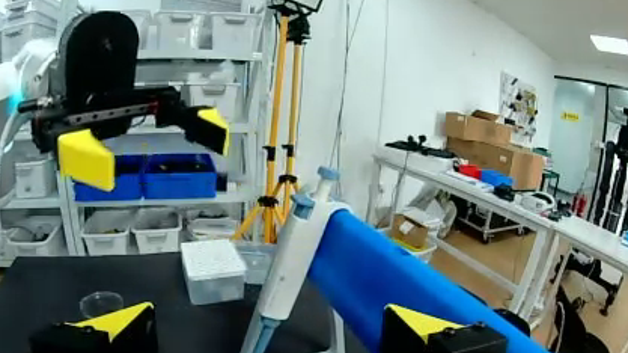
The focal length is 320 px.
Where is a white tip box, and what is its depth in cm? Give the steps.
Location: (213, 272)
Edge pixels: (185, 275), (246, 266)
Size in the image = √((246 - 185)² + (275 - 266)²) = 62 px
Actual size ≈ 11.0 cm
Depth = focal length · actual size / size in the image = 320 · 11.0 / 62 = 56.8 cm
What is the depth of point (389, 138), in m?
2.796
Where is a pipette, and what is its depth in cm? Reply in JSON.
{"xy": [288, 260], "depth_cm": 26.2}
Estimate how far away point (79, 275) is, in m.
0.572
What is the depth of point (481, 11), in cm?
271.3
